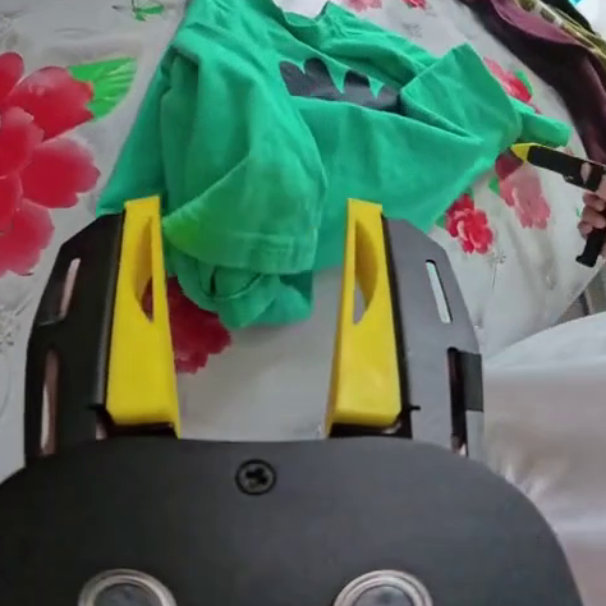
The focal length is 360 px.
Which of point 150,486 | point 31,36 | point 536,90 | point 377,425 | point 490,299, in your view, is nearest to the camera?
point 150,486

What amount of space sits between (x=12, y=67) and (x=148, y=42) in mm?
138

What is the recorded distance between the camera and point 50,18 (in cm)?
21.6

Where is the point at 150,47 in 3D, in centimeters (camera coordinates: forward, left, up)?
(26.1, 14.6, 23.8)

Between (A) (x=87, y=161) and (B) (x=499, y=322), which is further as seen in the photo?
(B) (x=499, y=322)

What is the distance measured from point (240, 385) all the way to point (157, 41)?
1.066 ft

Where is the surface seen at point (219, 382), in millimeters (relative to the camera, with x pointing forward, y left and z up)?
(253, 58, -58)

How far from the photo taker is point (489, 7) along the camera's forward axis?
56.3 cm

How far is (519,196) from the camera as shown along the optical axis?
1.533ft

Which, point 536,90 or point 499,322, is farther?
point 536,90

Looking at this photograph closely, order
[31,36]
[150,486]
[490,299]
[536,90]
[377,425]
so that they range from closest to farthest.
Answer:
[150,486], [377,425], [31,36], [490,299], [536,90]

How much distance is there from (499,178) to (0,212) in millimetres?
576

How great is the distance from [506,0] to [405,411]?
3.349 ft

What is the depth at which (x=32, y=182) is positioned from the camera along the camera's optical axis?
20.9 centimetres

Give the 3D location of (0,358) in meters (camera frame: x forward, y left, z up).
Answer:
(0.192, 0.199, -0.053)

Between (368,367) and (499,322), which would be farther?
(499,322)

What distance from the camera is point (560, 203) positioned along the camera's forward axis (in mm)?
529

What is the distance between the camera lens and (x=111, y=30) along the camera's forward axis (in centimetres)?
24.5

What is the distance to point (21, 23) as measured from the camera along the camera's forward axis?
201 millimetres

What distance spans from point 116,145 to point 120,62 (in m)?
0.094

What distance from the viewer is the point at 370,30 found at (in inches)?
15.07

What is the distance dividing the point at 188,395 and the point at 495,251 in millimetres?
378

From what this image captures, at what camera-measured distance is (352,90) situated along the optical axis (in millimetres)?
346
